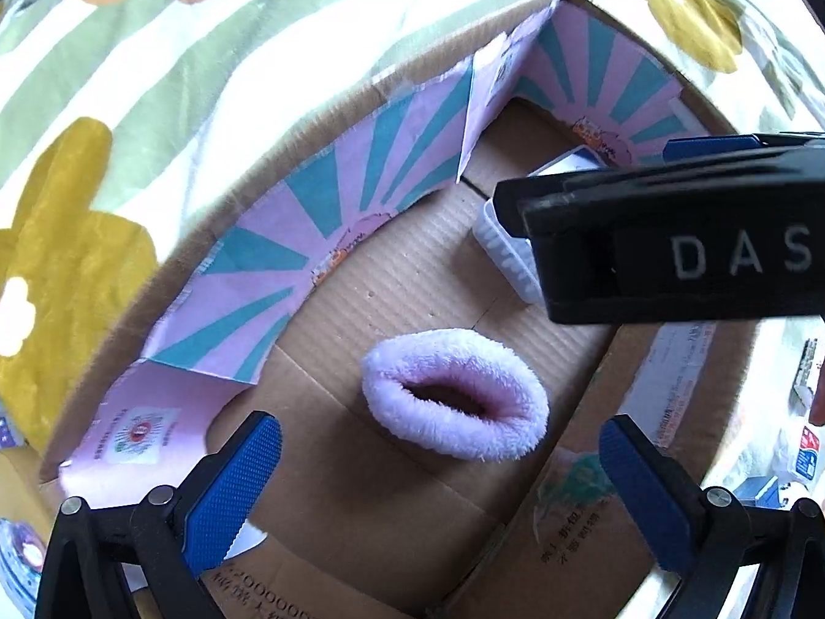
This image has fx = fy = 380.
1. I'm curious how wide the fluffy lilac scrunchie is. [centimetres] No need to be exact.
5cm
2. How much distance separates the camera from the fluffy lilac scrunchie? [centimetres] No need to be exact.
15cm
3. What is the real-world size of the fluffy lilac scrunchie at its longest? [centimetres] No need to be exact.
7cm
